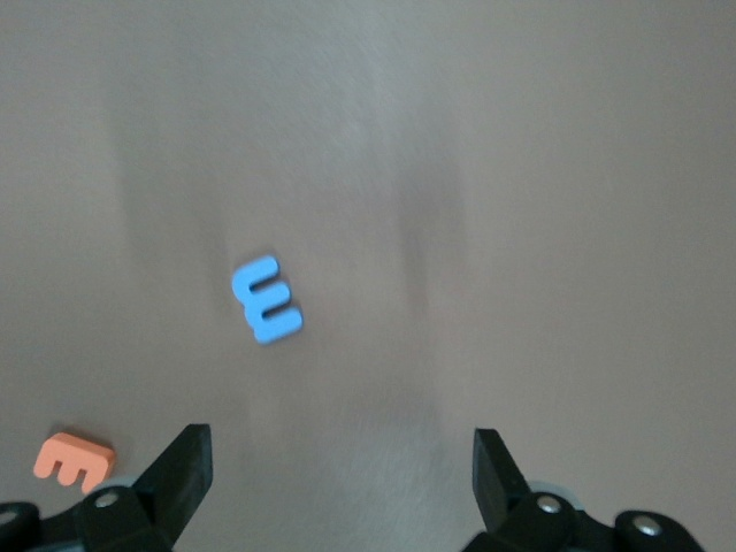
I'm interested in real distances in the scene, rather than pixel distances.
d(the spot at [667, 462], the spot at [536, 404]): 8.3 cm
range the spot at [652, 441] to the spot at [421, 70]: 22.9 cm
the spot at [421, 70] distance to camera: 21.4 cm
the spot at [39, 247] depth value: 20.9 cm
